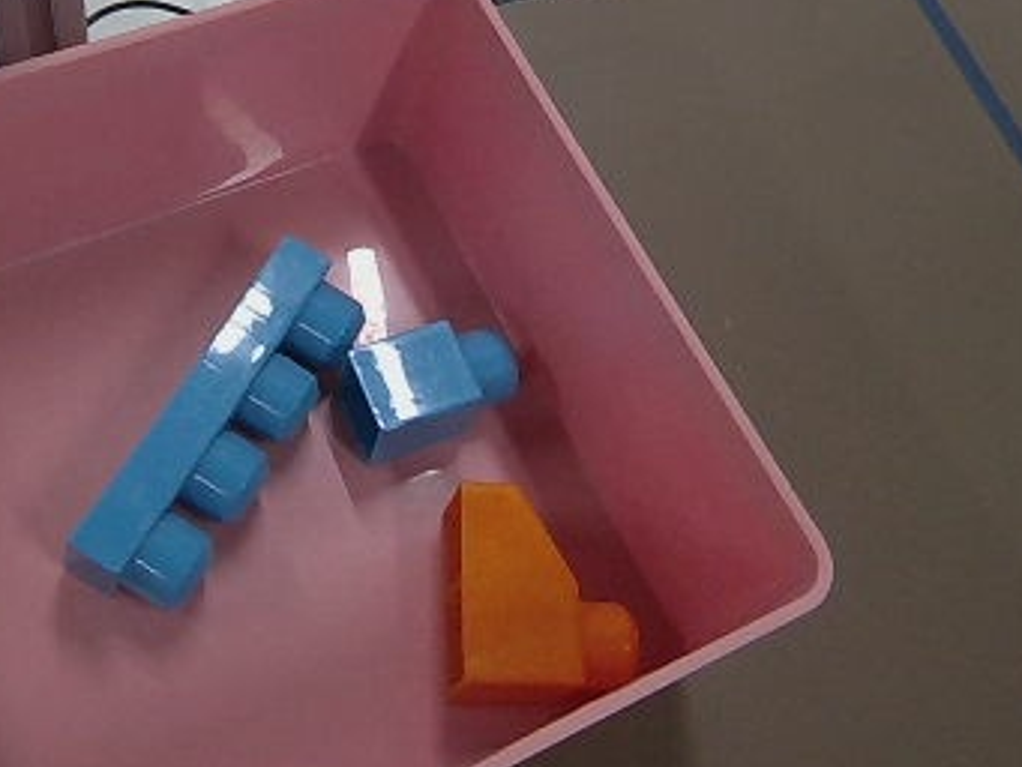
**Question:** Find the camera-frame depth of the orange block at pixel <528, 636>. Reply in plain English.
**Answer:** I'd say 0.425 m.

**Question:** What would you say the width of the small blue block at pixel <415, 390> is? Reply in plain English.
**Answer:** It's about 0.040 m across.

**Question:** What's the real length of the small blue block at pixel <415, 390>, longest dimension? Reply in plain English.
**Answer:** Approximately 0.061 m.

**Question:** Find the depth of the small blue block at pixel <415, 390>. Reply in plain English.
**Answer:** Close to 0.460 m.

